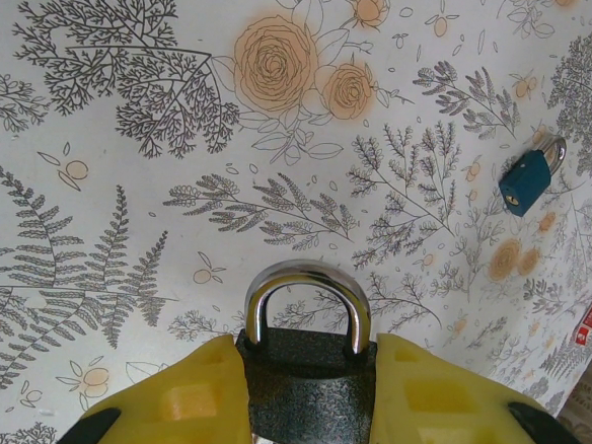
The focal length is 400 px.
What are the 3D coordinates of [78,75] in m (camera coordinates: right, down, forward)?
(-0.077, -0.052, 0.139)

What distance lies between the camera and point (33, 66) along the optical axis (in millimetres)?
133

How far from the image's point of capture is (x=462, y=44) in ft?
0.712

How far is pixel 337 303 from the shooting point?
9.73 inches

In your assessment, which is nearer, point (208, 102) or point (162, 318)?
point (208, 102)

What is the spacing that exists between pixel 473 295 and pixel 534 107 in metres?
0.153

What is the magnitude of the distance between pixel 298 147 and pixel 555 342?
435 millimetres

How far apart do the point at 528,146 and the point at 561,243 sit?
0.139 m

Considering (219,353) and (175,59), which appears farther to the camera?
(175,59)

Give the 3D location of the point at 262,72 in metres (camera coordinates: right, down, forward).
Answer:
(-0.015, -0.065, 0.170)

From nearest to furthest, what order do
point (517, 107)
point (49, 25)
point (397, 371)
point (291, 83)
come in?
point (397, 371), point (49, 25), point (291, 83), point (517, 107)

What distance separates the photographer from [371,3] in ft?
0.595

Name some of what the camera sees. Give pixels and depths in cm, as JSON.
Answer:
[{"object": "black padlock", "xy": [305, 390], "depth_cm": 7.9}]

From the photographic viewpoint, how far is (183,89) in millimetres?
157

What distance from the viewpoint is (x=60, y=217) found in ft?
0.505

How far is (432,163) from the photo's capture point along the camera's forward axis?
0.241 meters

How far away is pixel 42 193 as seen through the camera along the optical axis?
0.486ft

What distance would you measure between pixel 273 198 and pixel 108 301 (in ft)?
0.288
